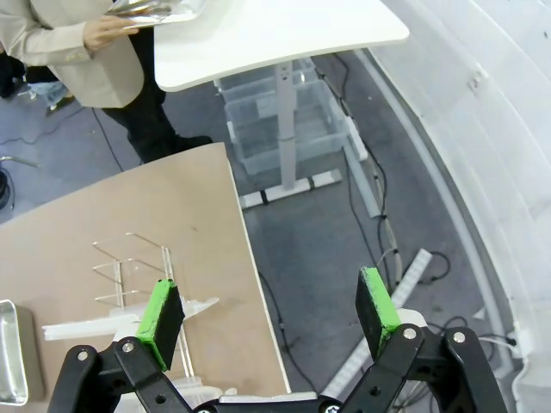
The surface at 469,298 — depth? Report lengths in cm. 130.5cm
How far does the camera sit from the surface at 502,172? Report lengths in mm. 1057mm
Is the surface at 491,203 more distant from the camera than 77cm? yes
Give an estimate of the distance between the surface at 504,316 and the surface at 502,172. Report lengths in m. 0.710m
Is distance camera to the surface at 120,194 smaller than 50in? yes
